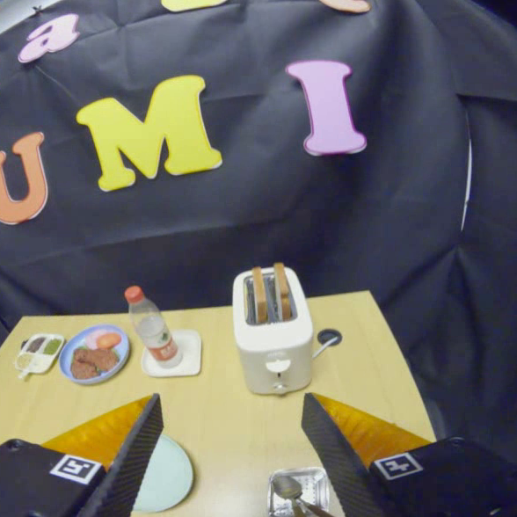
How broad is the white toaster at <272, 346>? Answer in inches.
Approximately 4.7in.
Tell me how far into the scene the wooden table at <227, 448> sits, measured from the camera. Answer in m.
Around 0.396m.
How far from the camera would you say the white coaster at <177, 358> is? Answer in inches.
I'd estimate 22.8in.
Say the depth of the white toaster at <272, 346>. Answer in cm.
Roughly 39.8cm from the viewpoint.
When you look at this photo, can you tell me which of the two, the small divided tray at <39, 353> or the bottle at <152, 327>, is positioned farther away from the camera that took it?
The small divided tray, I'd say.
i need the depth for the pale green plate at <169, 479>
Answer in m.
It's about 0.336m away.
